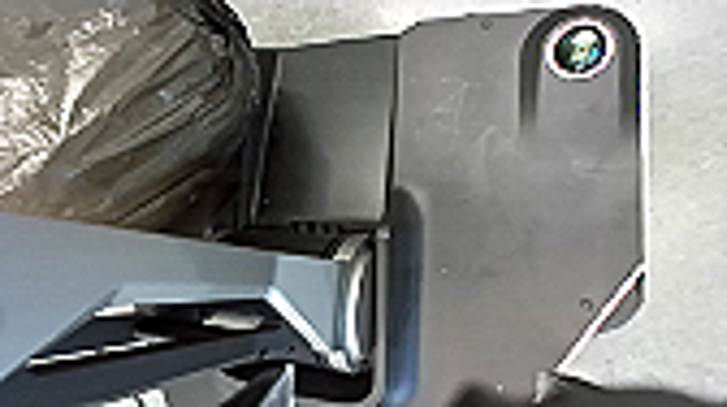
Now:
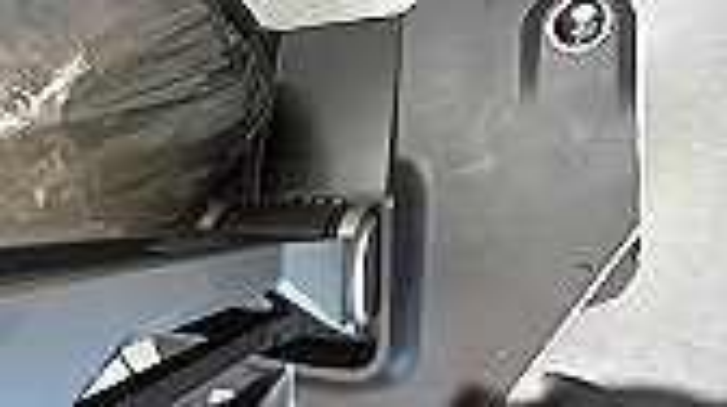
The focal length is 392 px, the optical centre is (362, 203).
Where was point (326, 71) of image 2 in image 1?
[323, 92]
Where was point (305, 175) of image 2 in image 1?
[301, 200]
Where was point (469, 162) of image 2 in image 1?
[466, 191]
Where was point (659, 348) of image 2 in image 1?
[670, 370]
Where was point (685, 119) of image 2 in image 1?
[696, 134]
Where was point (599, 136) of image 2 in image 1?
[601, 166]
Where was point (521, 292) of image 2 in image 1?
[520, 327]
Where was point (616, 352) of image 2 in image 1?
[624, 372]
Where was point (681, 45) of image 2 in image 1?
[692, 57]
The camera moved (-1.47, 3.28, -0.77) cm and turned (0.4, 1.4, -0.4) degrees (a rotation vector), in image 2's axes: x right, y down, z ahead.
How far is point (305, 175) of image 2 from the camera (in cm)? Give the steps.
Match in image 1: (301, 200)
Lens distortion: small
Without the rotation = (301, 200) rotated by (-0.4, -1.4, 0.4) degrees = (291, 202)
Parallax in y = 202 − 175 = 27 px
Pixels from centre = 202 − 203 = -1 px
Depth = (focal length × move down − pixels from centre × move ahead) ÷ parallax = (392 × 3.28 − (-1) × (-0.77)) ÷ 27 = (1285.76 − 0.77) ÷ 27 = 1284.99 ÷ 27 = 47.6 cm
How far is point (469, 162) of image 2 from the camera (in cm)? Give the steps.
Match in image 1: (466, 191)
Lens distortion: small
Without the rotation = (466, 191) rotated by (-0.4, -1.4, 0.4) degrees = (456, 194)
Parallax in y = 194 − 162 = 32 px
Pixels from centre = 194 − 203 = -9 px
Depth = (focal length × move down − pixels from centre × move ahead) ÷ parallax = (392 × 3.28 − (-9) × (-0.77)) ÷ 32 = (1285.76 − 6.93) ÷ 32 = 1278.83 ÷ 32 = 40.0 cm
